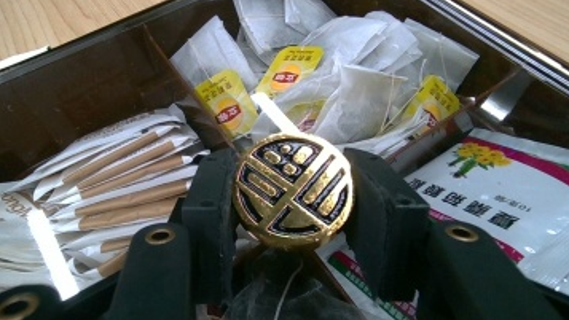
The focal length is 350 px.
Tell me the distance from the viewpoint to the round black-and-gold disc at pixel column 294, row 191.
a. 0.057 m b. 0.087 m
b.

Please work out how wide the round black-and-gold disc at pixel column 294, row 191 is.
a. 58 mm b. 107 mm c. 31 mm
c.

